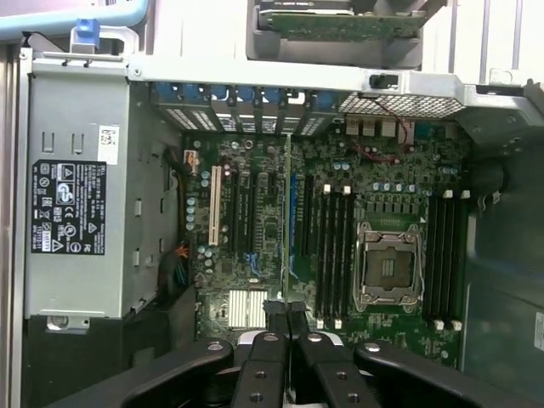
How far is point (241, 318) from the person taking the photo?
37.1cm

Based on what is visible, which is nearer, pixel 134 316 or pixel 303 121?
pixel 134 316

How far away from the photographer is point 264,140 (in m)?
0.374

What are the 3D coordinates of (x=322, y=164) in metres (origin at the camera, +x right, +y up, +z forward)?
(0.058, 0.049, 0.376)

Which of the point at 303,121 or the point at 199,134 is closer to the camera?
the point at 303,121

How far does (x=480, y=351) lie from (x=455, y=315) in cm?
4.3

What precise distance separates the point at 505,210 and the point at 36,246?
15.91 inches

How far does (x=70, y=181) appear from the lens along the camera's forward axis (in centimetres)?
22.5

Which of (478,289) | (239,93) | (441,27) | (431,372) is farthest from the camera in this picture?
(441,27)

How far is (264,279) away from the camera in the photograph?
37.7cm

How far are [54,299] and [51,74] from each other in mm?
152

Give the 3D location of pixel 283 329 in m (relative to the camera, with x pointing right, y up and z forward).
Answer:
(0.004, -0.044, 0.120)

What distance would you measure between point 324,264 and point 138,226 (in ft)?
0.685

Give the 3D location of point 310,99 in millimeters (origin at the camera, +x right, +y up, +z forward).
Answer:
(31, 86, 263)

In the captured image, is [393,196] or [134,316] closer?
[134,316]

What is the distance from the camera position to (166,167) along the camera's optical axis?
0.325m

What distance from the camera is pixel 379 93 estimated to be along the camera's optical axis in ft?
0.749

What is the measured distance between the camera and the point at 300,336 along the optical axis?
113mm

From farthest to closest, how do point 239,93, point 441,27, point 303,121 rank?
1. point 441,27
2. point 303,121
3. point 239,93

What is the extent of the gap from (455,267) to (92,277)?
367 millimetres

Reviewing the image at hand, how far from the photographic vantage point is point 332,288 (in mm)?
378

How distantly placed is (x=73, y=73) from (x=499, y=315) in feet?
1.379

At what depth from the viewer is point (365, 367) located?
0.313 feet
